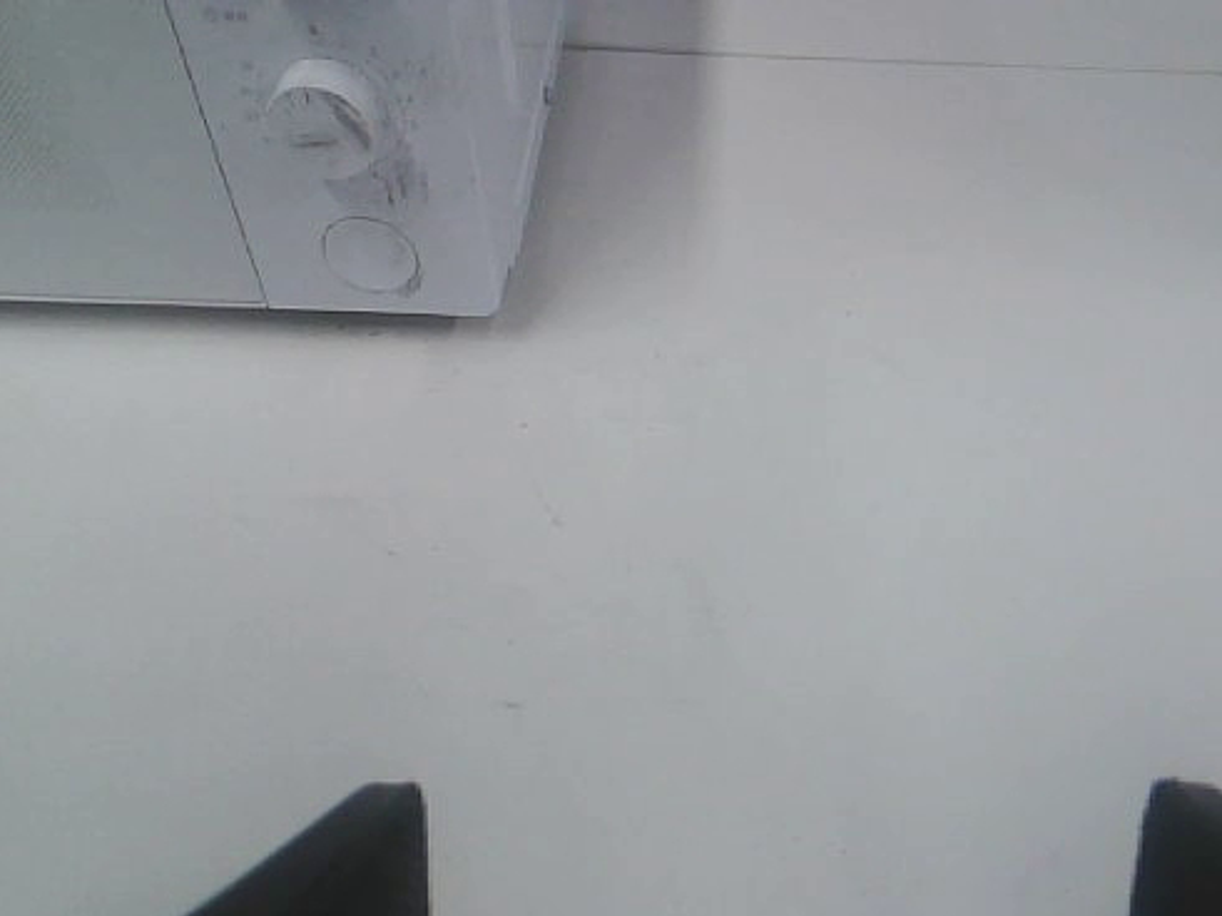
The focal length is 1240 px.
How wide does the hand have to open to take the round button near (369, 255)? 0.035 meters
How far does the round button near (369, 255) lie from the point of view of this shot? 0.488 meters
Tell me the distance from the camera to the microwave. 0.435 meters
